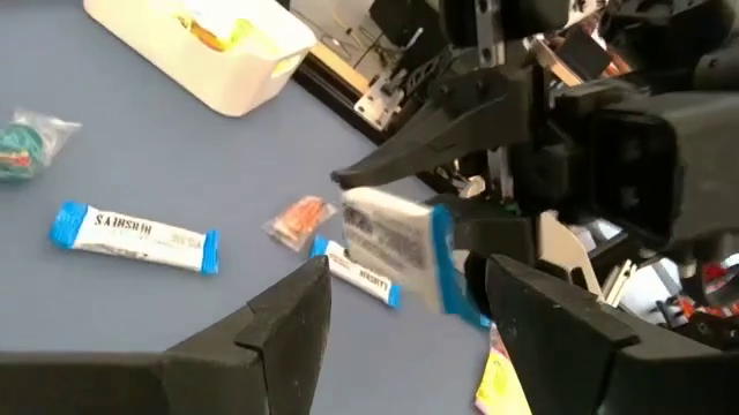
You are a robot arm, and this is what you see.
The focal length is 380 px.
The sideways correction needed to align the end effector with the yellow packet at pixel (499, 397) is 10.6 cm to the right.
In the wrist camera image, pointing straight at the yellow packet at pixel (499, 397) requires the gripper to move down.
Distance from the fingertips to the slim blue-and-white candy bar at pixel (90, 229): 20.8 cm.
In the gripper's forward direction, the gap from the tips to the yellow packet at pixel (499, 397) measures 16.7 cm.
